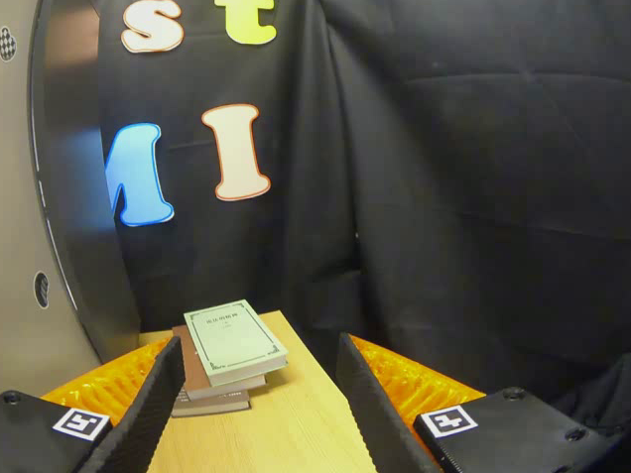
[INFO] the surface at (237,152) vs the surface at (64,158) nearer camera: the surface at (64,158)
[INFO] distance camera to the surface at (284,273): 98 cm
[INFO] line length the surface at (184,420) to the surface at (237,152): 77 cm
